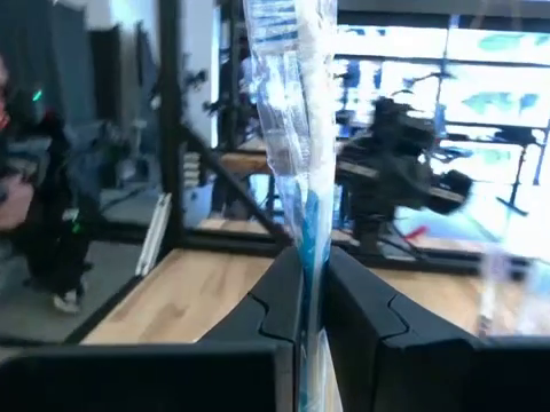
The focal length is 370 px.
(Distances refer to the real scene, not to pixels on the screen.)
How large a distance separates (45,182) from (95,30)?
3169 millimetres

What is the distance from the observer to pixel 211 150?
2.173ft

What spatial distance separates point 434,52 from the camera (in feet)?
12.694

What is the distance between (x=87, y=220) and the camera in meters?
0.756

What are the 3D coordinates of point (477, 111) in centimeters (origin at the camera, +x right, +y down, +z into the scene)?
(221.8, -103.7, 401.4)

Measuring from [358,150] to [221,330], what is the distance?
1.592 feet

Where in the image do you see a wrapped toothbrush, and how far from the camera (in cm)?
[296,127], 9.6 cm

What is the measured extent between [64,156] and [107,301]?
32.1 cm

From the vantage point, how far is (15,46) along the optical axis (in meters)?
2.617

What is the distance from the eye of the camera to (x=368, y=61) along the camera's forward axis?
4011mm

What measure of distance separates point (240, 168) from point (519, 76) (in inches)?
145.73

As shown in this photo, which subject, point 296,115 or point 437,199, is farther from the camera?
point 437,199

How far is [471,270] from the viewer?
2.110 ft

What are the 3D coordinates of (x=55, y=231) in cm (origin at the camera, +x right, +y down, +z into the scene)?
(-42.9, 5.0, 73.5)

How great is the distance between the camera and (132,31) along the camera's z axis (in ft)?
11.091

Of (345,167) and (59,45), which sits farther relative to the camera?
(59,45)

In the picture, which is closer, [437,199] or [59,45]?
[437,199]

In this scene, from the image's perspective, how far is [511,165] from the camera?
4.036 m
